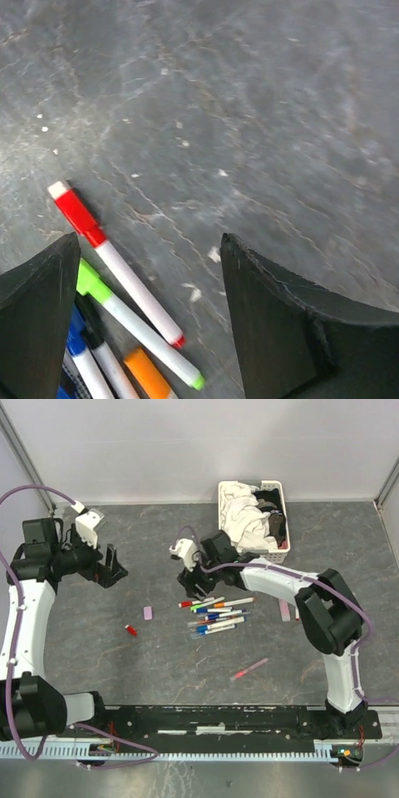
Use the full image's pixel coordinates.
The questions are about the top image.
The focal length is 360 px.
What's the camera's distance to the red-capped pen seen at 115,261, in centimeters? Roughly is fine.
about 19 centimeters
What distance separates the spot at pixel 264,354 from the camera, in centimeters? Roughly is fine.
about 9 centimeters
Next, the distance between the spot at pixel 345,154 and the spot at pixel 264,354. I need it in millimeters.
about 148 millimeters
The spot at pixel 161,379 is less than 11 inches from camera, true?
yep
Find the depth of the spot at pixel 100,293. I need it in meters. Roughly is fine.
about 0.19 meters
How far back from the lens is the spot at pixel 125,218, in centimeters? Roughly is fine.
about 20 centimeters
